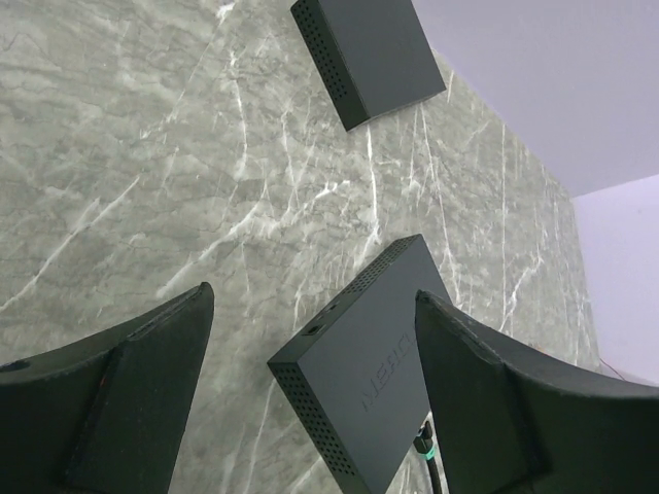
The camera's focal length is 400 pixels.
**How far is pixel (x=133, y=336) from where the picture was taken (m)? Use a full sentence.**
Seen from the camera, pixel (x=133, y=336) lies at a depth of 0.095 m.

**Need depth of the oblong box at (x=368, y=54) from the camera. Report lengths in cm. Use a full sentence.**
The camera sees the oblong box at (x=368, y=54) at a depth of 31.4 cm.

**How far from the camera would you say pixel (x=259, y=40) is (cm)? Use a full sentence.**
From the viewpoint of this photo, pixel (x=259, y=40) is 26.8 cm away.

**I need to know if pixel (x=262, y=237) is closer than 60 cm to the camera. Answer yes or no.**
Yes

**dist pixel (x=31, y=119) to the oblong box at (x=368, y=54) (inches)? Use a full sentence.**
The distance separating pixel (x=31, y=119) and the oblong box at (x=368, y=54) is roughly 9.3 in.

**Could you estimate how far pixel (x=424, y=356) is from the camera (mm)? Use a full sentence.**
Pixel (x=424, y=356) lies at roughly 135 mm from the camera.

